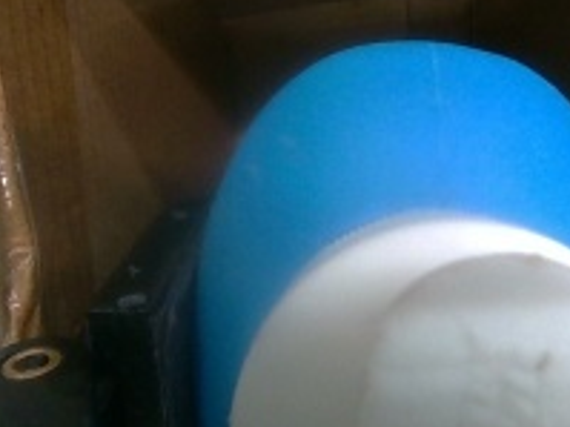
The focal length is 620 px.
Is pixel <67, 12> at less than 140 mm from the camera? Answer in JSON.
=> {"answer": true}
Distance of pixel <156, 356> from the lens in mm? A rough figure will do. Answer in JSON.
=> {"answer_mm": 70}
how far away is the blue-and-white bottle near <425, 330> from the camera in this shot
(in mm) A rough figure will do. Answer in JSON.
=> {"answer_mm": 54}
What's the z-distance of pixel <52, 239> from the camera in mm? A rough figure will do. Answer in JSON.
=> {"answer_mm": 73}
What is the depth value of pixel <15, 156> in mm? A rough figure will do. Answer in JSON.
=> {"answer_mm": 79}
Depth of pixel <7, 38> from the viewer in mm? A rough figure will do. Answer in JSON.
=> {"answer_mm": 80}
